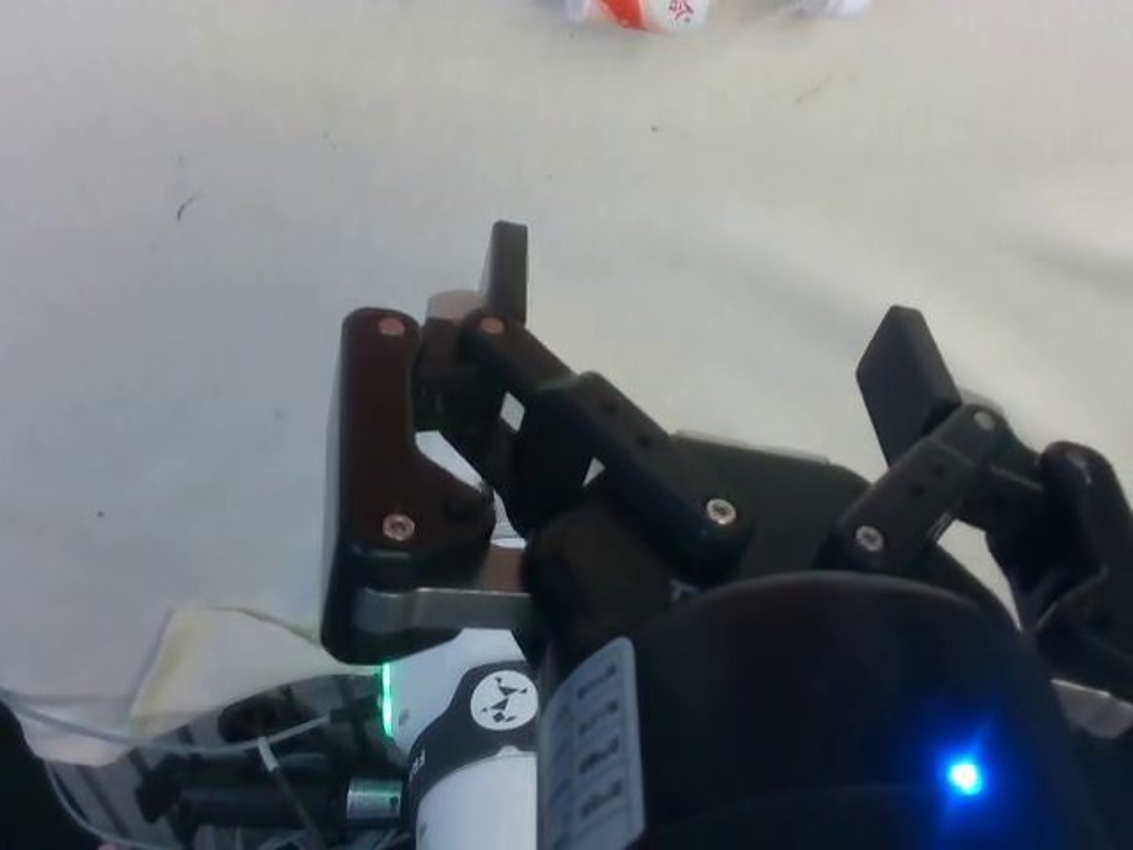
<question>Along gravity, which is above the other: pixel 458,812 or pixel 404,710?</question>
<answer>pixel 458,812</answer>
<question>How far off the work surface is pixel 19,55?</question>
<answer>0 millimetres</answer>
